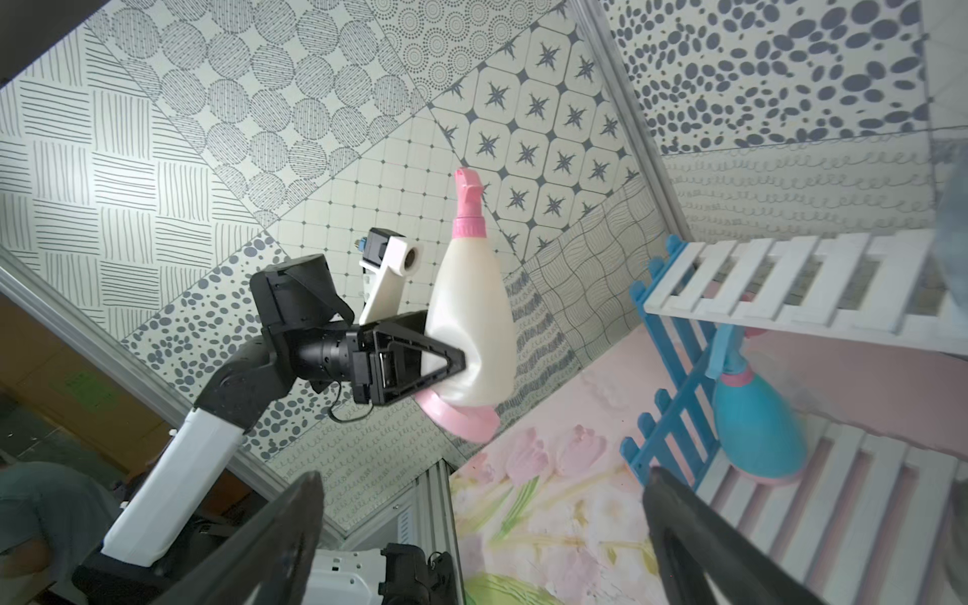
How far forward of the tool tip is the bottle at (469,313), along the tool axis (cm)? 18.8
If the gripper were to line up with the bottle at (469,313), would it shift left or right? left
